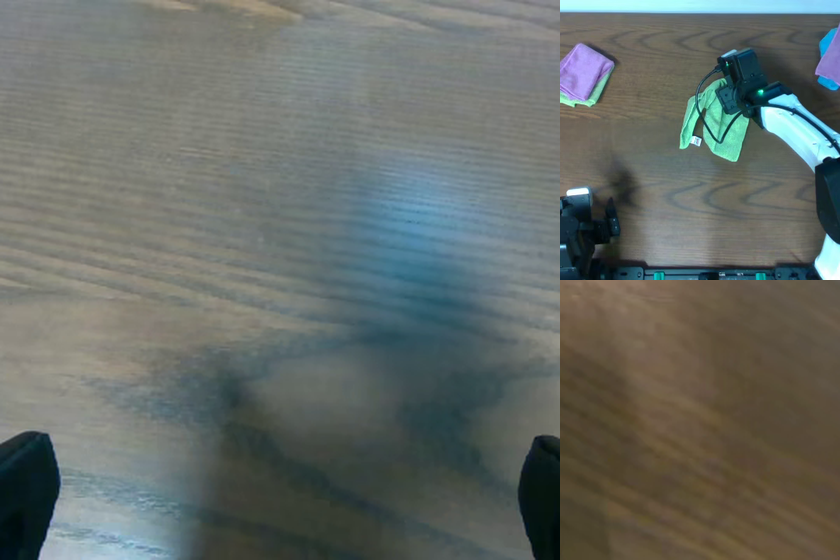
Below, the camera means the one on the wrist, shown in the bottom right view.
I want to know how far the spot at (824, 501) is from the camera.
0.220m
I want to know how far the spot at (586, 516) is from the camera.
0.179m
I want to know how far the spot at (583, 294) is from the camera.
0.190m
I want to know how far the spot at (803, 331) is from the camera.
0.228m
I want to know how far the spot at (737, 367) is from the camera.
0.213m
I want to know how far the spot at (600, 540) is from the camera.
0.180m
